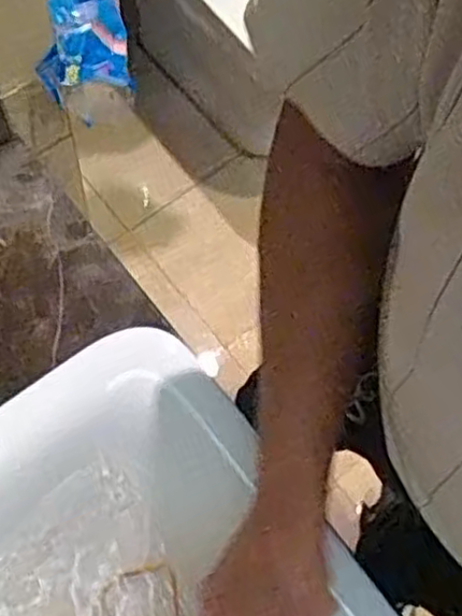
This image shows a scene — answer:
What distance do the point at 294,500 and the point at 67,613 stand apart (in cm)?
26.4

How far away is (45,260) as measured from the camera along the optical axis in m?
0.765

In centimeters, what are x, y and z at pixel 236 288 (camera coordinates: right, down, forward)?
(0.9, -4.3, 153.9)

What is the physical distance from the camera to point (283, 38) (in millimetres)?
398

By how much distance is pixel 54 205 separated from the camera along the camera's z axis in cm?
78.1

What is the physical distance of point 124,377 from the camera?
647 mm

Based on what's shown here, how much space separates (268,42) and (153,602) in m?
0.461

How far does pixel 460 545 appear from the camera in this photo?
43.1cm

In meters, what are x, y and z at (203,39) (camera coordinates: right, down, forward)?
(-0.055, -0.535, 1.470)

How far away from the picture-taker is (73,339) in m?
0.739

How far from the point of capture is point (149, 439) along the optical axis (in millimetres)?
658

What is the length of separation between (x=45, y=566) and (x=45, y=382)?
0.149 meters

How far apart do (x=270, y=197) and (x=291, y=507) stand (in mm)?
190

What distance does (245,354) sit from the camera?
1.484 metres

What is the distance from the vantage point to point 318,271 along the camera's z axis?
0.482 m

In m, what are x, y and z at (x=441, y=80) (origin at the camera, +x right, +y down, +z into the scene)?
(0.080, -0.088, 0.293)

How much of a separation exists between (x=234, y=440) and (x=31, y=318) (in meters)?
0.246

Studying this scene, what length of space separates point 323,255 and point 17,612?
39.0 centimetres
